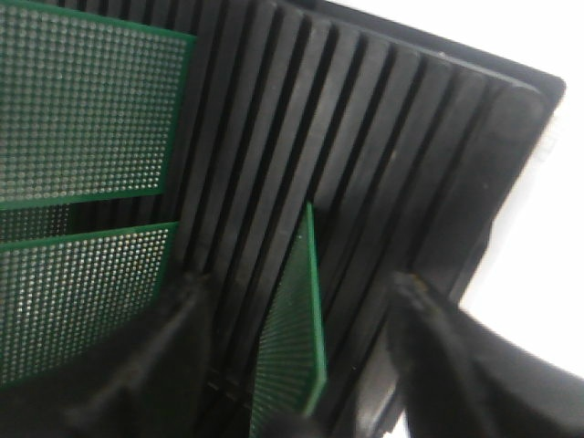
How far back is point (202, 190) relative to point (178, 365), as seen by the camera?
1. 8 cm 2. 5 cm 3. 12 cm
=> 1
I want to know how far point (522, 357) is from point (427, 86).
1. 8 cm 2. 4 cm
=> 1
Which is closer: point (427, 86), point (464, 376)?
1. point (427, 86) 2. point (464, 376)
=> 2
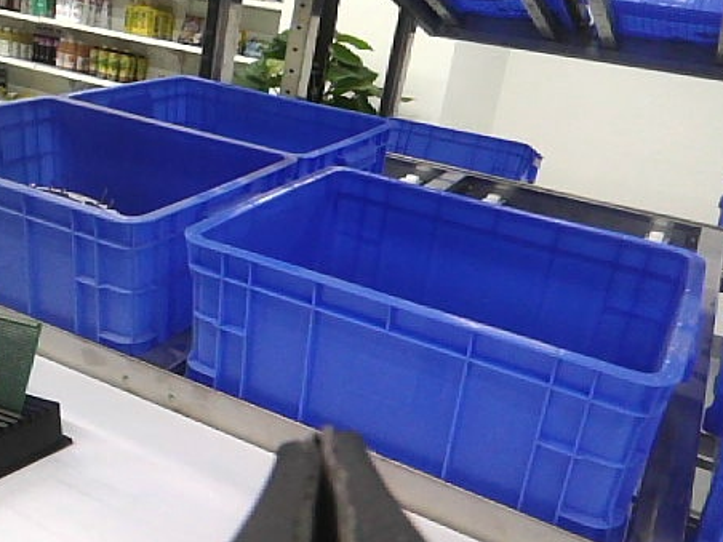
How far back is point (85, 360) relative to point (434, 469), as seen by the camera?
1. 27 cm 2. 12 cm 3. 39 cm 4. 18 cm
=> 2
I want to know how far point (235, 103) is from point (331, 192).
1. 30 cm 2. 50 cm
=> 2
Which is closer: point (296, 107), point (687, 403)?
1. point (687, 403) 2. point (296, 107)
=> 1
